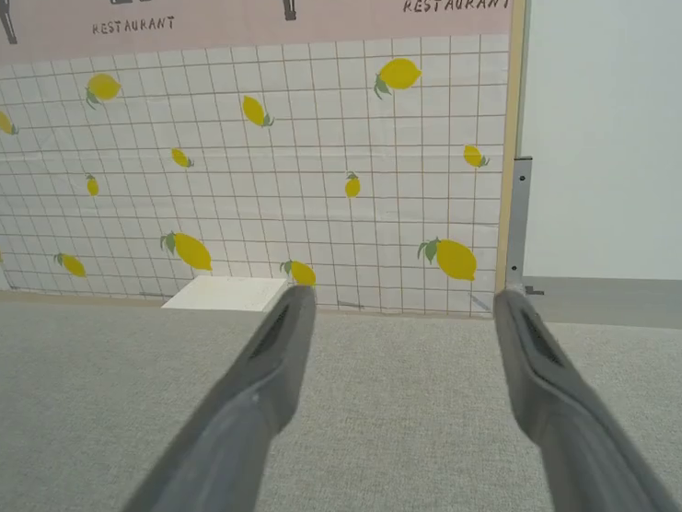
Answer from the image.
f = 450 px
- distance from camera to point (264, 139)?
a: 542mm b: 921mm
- b
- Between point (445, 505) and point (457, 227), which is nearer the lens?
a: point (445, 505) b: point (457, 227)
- a
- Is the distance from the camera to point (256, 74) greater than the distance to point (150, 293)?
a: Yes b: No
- b
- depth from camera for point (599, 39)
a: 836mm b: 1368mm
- a
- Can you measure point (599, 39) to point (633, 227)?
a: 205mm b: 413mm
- b
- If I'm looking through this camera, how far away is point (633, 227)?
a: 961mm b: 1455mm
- a
